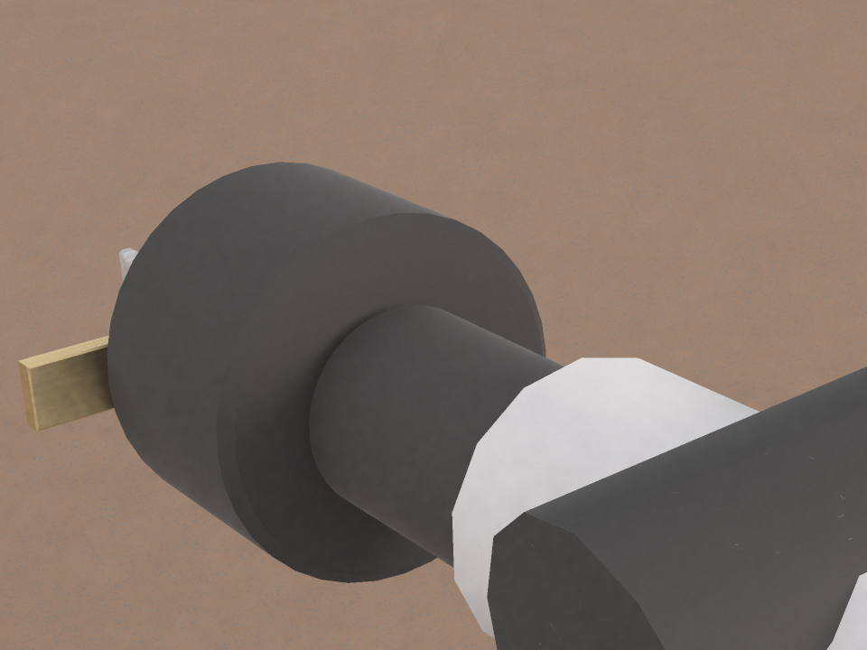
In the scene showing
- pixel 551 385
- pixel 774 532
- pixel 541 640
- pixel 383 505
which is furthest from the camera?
pixel 383 505

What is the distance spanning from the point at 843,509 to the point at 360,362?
146 mm

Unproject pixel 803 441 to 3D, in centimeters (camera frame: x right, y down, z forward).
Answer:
(6.0, 1.9, 37.2)

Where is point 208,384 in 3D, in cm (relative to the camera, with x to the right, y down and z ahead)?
(-4.8, 1.2, 48.6)

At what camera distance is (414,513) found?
0.458 metres

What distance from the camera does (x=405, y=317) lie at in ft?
1.600

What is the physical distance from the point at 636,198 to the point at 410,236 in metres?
2.171

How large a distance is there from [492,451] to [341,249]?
7.9 cm

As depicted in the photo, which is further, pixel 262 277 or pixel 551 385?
pixel 262 277

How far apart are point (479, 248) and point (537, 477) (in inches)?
4.03

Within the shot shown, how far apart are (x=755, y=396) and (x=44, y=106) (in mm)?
1049

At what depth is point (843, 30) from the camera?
2.919 meters

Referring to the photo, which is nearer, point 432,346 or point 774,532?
point 774,532

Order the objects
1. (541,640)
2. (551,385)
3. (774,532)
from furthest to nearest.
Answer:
(551,385) > (541,640) > (774,532)

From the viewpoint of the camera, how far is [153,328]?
1.670 ft

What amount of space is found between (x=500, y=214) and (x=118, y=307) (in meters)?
2.126

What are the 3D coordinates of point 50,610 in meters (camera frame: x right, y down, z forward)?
(-0.360, 0.268, 2.165)

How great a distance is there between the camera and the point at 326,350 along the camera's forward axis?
1.609 feet

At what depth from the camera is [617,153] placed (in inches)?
107.32

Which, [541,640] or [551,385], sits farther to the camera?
[551,385]

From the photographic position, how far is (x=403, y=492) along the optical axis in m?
0.459

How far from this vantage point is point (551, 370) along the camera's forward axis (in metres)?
0.454

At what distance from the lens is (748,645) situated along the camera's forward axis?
345mm
